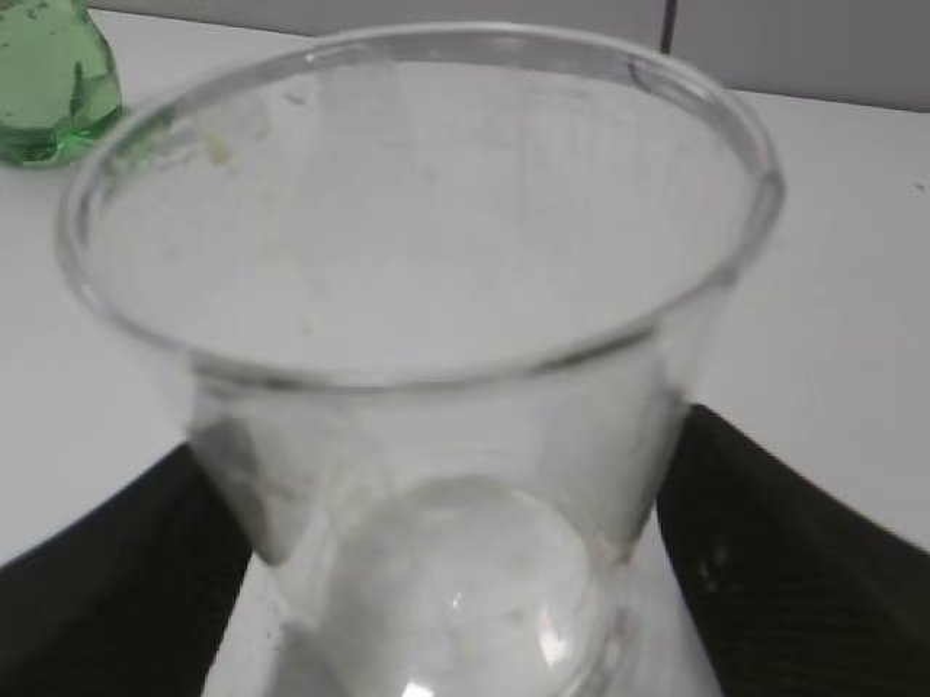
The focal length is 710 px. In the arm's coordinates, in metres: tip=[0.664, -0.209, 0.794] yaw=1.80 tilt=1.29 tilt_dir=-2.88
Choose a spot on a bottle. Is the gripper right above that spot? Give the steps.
Bottle: at (60, 83)
Where the gripper would land: (472, 558)
Gap right in the image ≈ -0.146 m
Gap up in the image ≈ 0.189 m
Image right, in the arm's axes = (cos(yaw), sin(yaw)) = (cos(1.80), sin(1.80)) = (-0.227, 0.974)
Image up, in the arm's axes = (-sin(yaw), cos(yaw)) = (-0.974, -0.227)
Move = gap right · image right + gap up · image up = -0.146 · (-0.227, 0.974) + 0.189 · (-0.974, -0.227) = (-0.151, -0.185) m
New position = tip + move = (0.664, -0.209) + (-0.151, -0.185) = (0.513, -0.394) m
Length of the move = √((-0.151)² + (-0.185)²) = 0.239 m
Lined up (within 0.02 m)? 0.239 ≥ 0.02, so no
